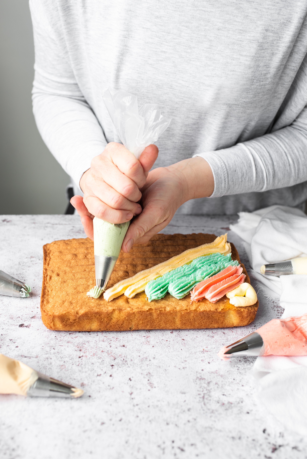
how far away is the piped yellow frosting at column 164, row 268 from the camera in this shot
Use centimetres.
69 cm.
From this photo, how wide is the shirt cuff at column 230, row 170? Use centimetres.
8 cm.
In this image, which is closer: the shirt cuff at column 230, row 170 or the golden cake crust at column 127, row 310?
The golden cake crust.
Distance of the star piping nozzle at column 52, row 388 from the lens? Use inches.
21 in.
